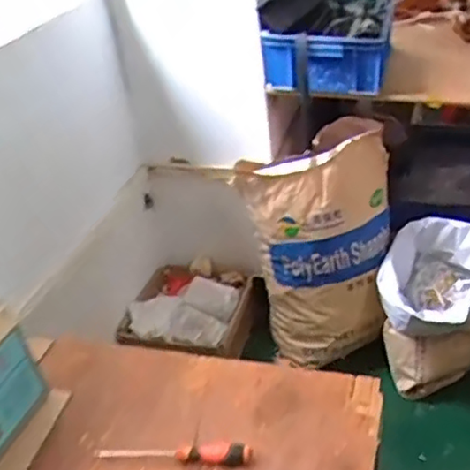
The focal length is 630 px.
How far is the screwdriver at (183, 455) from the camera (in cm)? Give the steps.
Edges: (94, 454), (252, 454)
Real size parallel to the image plane ≈ 22.0 cm
Size in pixels = 252 - 94 = 158 px
Distance from the camera = focal length · real size / size in pixels = 630 · 22.0 / 158 = 87.7 cm
